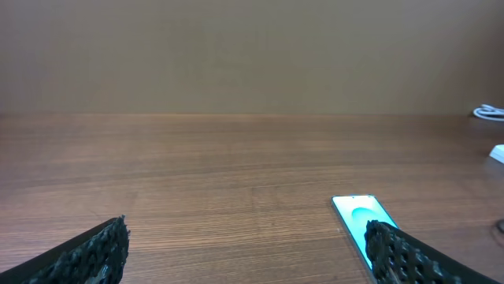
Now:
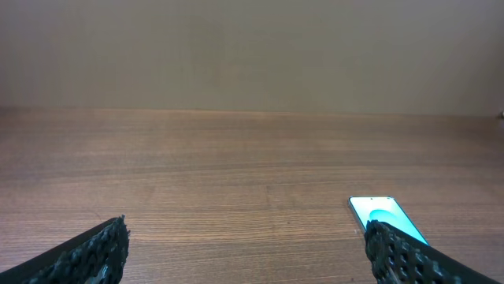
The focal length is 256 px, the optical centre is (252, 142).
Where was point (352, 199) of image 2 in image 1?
[335, 198]
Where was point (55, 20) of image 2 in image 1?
[28, 22]
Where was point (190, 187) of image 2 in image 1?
[174, 192]
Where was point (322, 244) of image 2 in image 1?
[306, 244]
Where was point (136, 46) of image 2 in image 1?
[116, 50]
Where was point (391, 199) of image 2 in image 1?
[372, 197]
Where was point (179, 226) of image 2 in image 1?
[163, 231]
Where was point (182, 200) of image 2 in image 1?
[166, 206]
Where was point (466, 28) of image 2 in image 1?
[438, 31]
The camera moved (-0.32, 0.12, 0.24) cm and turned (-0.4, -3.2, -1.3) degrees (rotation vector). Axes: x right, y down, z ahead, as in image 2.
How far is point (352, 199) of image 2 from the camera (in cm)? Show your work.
Match in image 1: (335, 198)
Lens distortion: small
Corrected for the turn = (335, 198) rotated by (0.4, 3.2, 1.3) degrees = (350, 199)
Parallax in x = 350 - 352 = -2 px, too small to triangulate
Depth by eye ≈ 36.8 cm
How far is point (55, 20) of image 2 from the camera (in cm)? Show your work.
Match in image 1: (28, 22)
Lens distortion: small
Corrected for the turn = (28, 22) rotated by (0.4, 3.2, 1.3) degrees = (54, 21)
Parallax in x = 54 - 55 = -1 px, too small to triangulate
Depth by eye ≈ 49.7 cm
